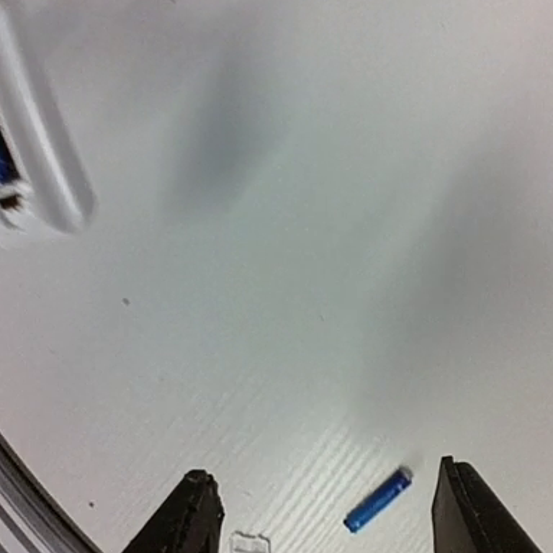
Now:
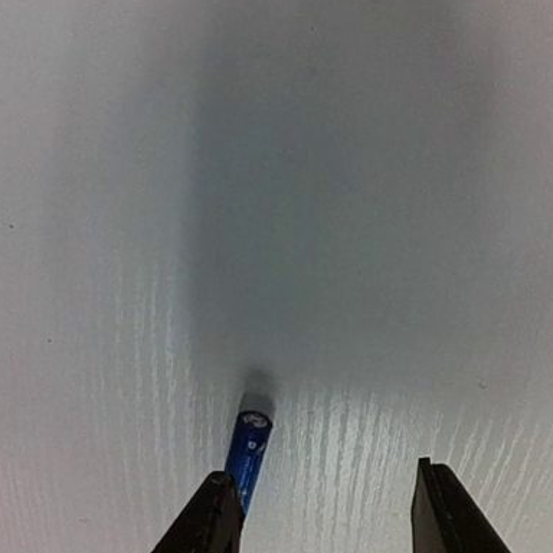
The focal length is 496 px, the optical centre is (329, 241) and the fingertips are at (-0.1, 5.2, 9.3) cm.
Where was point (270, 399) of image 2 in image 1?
[412, 469]
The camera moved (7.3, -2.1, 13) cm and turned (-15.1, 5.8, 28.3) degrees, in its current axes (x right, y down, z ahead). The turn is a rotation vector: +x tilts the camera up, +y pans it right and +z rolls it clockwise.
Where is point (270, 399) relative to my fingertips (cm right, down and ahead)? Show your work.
Match in image 1: (412, 469)
Lens distortion: too large to triangulate
Estimated depth: about 13.3 cm
Right of the camera: about -1.7 cm
Down from the camera: about 4.4 cm
From the fingertips = (right, down, depth) - fingertips = (-1.7, 4.4, 13.3) - (-0.1, 5.2, 9.3) = (-1.6, -0.8, 4.0) cm
Between the fingers? no
